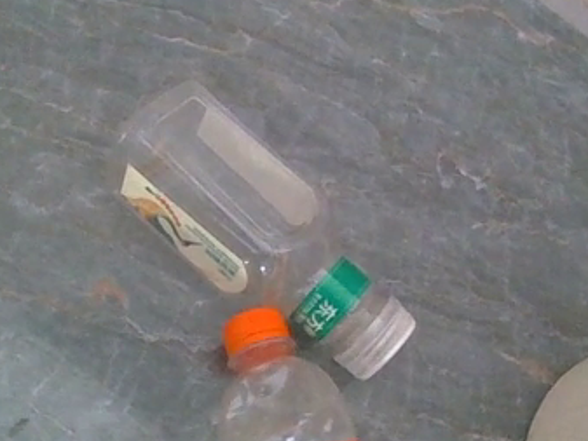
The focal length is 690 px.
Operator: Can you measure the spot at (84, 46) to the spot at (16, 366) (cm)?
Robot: 19.2 cm
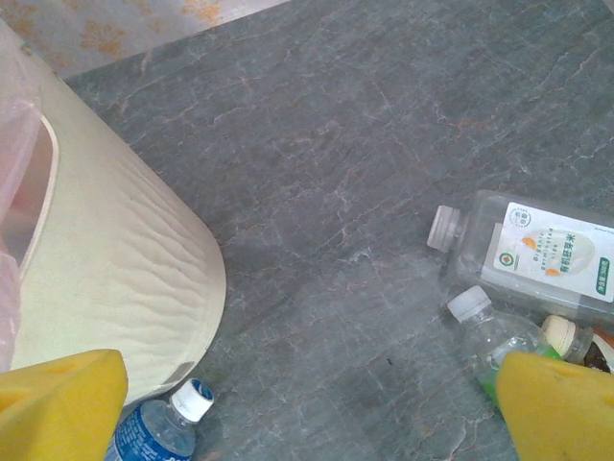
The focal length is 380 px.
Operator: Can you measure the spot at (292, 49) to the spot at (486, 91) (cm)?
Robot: 24.1 cm
